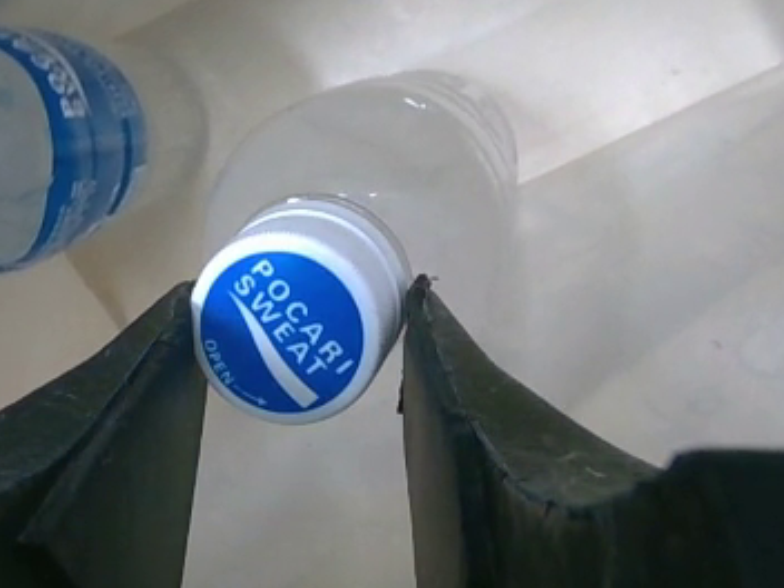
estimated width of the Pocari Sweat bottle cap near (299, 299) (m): 0.04
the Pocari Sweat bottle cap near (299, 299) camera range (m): 0.12
